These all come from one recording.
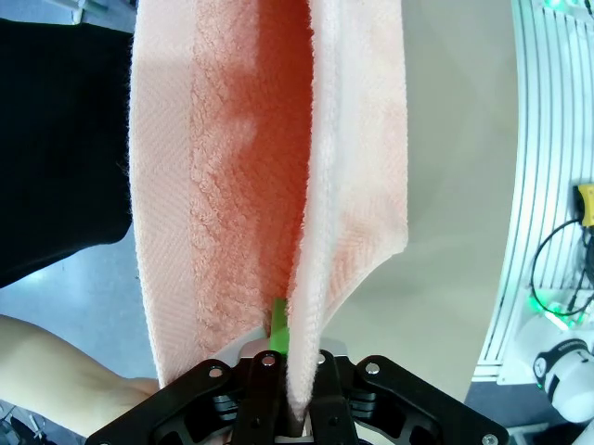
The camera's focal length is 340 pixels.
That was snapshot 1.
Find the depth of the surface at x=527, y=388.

Approximately 143.7 cm

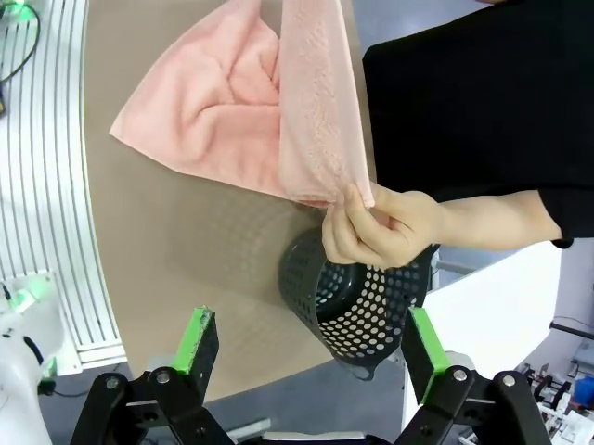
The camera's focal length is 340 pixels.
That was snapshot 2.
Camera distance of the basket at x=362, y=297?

Approximately 71.0 cm

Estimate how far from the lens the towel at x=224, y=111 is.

Approximately 56.0 cm

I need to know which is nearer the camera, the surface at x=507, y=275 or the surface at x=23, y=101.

The surface at x=23, y=101

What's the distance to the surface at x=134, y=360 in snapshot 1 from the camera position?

Approximately 176.6 cm

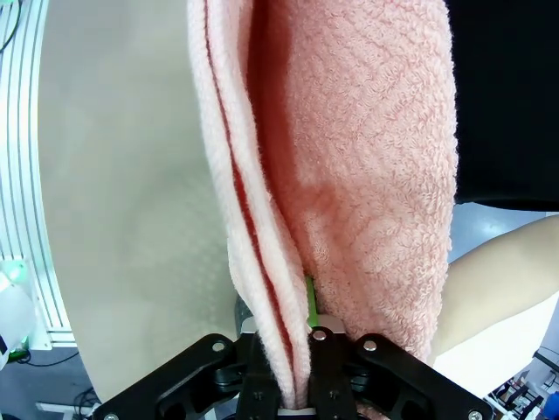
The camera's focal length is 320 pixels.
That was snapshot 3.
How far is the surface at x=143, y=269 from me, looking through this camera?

Approximately 49.7 cm

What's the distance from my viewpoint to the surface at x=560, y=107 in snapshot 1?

Approximately 49.1 cm

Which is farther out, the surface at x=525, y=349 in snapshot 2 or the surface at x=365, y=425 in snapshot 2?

The surface at x=365, y=425 in snapshot 2

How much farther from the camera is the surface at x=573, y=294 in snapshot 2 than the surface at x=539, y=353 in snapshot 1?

312.8 cm

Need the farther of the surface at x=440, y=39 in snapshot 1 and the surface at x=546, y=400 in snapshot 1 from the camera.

The surface at x=546, y=400 in snapshot 1

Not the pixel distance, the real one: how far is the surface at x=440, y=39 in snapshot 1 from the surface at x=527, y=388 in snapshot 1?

Approximately 193.0 cm

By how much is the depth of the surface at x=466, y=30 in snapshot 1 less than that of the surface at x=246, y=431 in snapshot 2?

123.6 cm

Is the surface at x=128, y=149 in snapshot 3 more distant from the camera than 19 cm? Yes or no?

Yes

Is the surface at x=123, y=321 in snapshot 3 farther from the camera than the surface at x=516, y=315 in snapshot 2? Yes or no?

No

